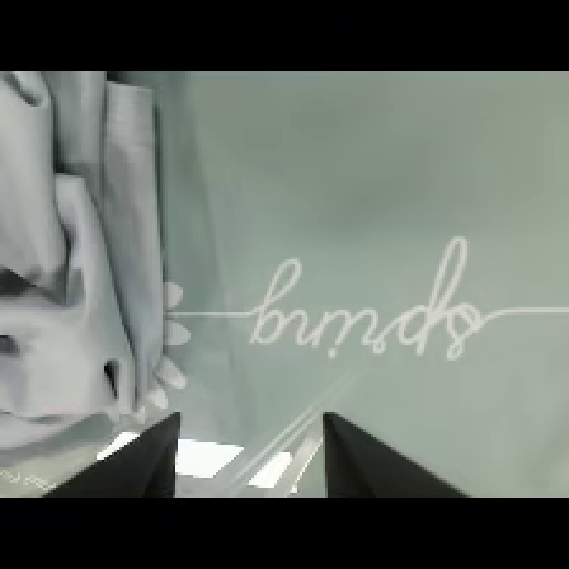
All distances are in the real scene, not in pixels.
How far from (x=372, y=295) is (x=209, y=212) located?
0.259 ft

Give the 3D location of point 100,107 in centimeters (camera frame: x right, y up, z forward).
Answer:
(-6.6, 9.4, 26.3)

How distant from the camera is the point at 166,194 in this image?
26.1 centimetres

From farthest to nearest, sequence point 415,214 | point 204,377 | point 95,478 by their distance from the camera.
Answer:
1. point 204,377
2. point 415,214
3. point 95,478

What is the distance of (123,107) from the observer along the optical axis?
259mm

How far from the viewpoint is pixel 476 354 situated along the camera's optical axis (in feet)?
0.713

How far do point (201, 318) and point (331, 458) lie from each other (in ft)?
0.364

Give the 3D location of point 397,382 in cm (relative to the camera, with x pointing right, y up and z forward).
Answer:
(6.1, -2.7, 23.7)

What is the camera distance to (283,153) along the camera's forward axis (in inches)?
8.95

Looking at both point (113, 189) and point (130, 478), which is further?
point (113, 189)

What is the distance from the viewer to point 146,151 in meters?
0.259

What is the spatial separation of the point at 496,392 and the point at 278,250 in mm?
101

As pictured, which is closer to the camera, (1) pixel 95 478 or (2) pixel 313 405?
(1) pixel 95 478

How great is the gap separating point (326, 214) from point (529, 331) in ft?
0.277

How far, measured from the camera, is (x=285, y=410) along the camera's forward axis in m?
0.271

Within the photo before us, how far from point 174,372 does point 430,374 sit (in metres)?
0.130

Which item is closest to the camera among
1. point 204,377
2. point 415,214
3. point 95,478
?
point 95,478

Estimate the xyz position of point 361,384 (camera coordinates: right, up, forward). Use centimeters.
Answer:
(4.9, -2.9, 24.6)

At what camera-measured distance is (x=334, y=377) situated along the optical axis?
9.91 inches

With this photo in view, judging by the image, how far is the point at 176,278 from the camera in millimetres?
273

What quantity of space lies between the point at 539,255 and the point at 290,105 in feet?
0.340

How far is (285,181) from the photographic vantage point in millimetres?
231

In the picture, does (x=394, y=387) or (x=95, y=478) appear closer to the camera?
(x=95, y=478)
